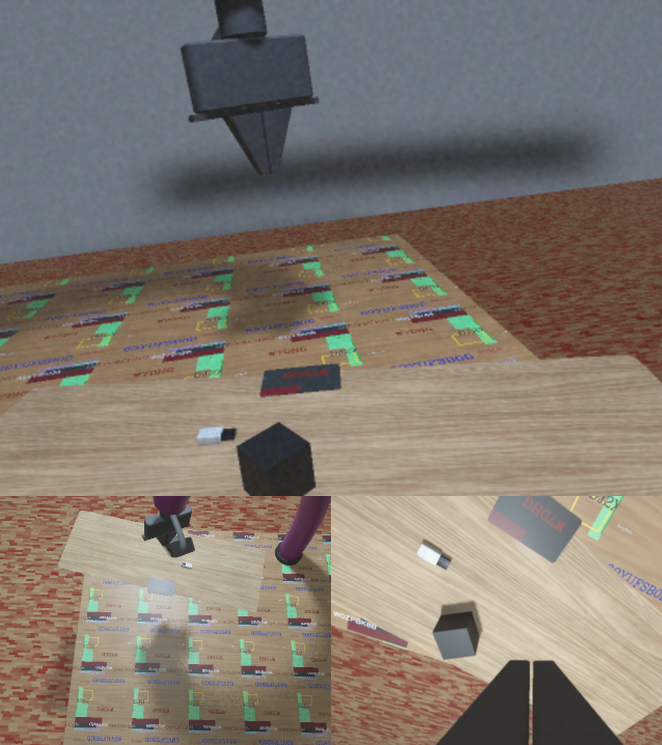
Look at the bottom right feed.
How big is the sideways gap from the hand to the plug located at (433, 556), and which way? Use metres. 0.108 m to the left or so.
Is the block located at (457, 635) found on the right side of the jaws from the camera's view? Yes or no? no
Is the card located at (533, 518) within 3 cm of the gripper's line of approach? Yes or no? yes
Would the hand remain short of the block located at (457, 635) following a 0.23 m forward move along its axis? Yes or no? no
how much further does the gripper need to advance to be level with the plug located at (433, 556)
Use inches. Something like 8.5 in.
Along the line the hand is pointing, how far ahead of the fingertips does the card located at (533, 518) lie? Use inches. It's 8.9 in.
